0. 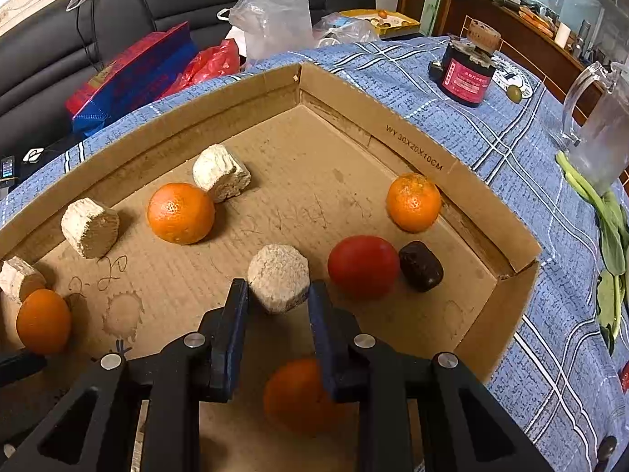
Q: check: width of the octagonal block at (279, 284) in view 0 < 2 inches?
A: yes
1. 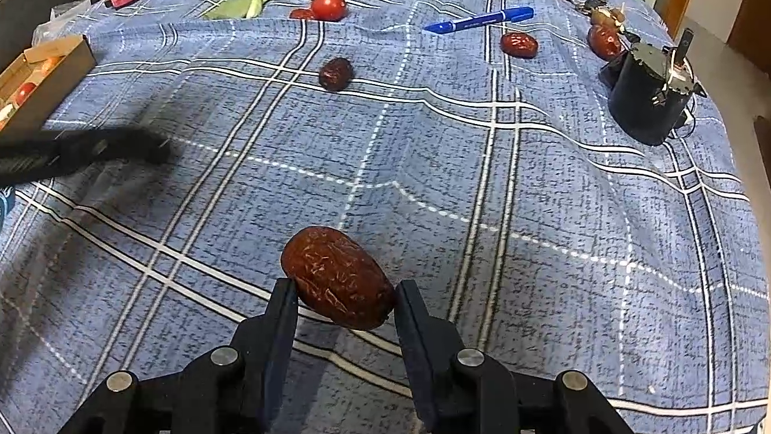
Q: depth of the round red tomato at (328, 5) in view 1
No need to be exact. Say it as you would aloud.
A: eleven inches
